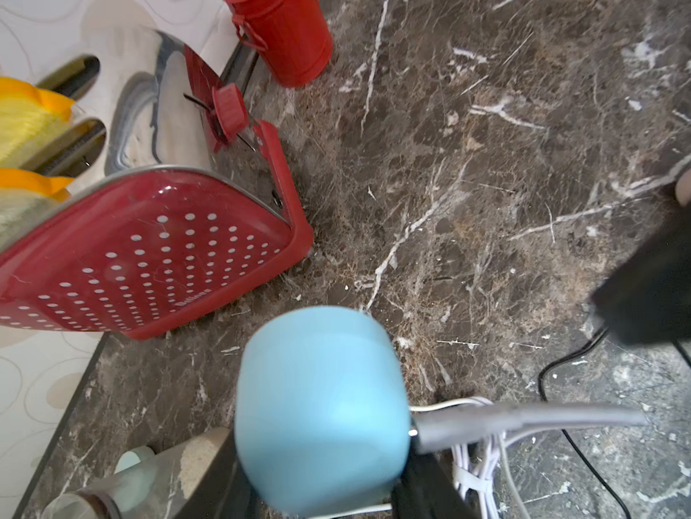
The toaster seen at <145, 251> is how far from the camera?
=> 20.3 cm
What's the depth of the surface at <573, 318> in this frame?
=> 25.8 cm
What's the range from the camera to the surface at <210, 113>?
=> 22.7 cm
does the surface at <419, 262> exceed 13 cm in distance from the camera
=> yes
